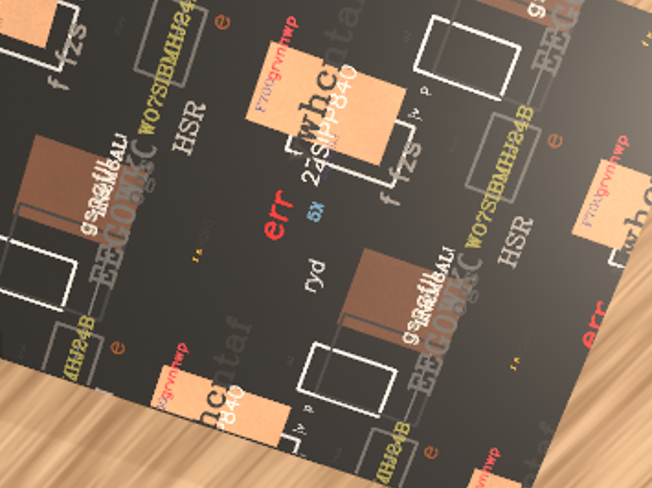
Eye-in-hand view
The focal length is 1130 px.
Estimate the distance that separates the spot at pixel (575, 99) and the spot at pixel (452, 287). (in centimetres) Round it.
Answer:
about 5 centimetres
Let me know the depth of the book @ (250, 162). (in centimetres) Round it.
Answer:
about 26 centimetres
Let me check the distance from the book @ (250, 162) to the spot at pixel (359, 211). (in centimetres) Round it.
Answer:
about 3 centimetres
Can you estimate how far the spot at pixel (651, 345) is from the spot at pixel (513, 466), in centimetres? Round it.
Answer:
about 5 centimetres
